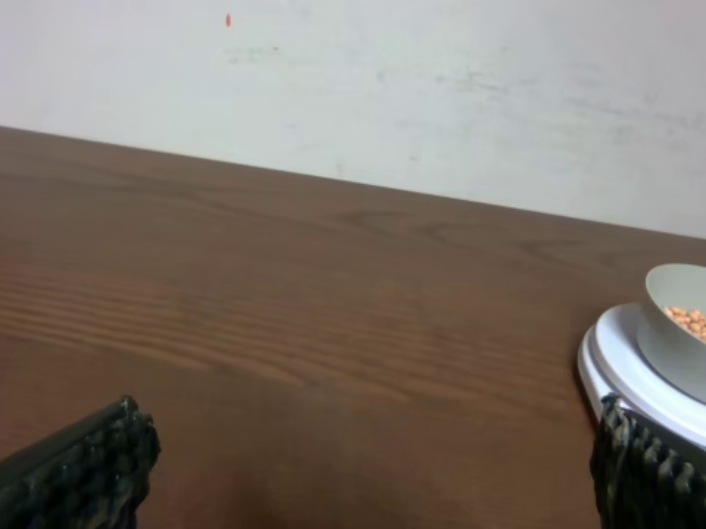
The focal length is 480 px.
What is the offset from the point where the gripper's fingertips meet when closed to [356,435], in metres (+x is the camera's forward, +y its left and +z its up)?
(0.188, 0.002, -0.068)

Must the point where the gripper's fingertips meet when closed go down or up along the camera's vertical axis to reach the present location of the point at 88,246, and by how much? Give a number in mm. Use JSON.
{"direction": "up", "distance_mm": 50}

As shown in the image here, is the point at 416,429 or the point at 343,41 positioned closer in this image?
the point at 416,429

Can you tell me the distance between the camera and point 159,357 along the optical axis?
0.320 m

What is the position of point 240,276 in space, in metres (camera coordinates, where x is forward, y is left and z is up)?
(0.407, 0.094, -0.010)

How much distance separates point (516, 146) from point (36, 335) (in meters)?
0.513

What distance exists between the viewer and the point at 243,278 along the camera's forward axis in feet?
1.332

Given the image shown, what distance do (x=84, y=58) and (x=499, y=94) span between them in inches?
18.99

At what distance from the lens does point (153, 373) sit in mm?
307

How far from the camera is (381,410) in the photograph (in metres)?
0.302

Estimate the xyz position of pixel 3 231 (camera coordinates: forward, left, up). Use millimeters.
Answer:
(425, 300, 28)

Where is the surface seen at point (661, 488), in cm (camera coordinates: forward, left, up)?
(7.6, -5.2, -3.8)

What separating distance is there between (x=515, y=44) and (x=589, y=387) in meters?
0.377

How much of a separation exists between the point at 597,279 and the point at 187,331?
38.8cm

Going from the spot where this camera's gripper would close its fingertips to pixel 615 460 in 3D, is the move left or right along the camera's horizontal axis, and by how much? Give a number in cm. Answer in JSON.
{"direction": "right", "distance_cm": 4.7}

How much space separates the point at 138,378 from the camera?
0.997 feet

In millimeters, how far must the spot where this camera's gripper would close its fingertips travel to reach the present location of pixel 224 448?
200

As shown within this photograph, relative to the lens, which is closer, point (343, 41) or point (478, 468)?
point (478, 468)

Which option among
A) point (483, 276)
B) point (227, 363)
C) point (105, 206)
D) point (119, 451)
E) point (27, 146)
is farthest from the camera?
point (27, 146)

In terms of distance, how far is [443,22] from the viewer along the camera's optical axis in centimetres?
50.7

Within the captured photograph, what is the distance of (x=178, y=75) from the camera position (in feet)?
1.862

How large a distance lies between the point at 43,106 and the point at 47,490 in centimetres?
66.6

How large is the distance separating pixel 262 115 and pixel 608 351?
455 mm

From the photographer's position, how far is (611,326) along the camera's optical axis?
13.23 inches

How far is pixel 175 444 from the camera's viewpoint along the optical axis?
0.267 m

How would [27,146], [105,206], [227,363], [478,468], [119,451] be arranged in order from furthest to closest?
[27,146]
[105,206]
[227,363]
[478,468]
[119,451]

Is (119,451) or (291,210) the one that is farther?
(291,210)
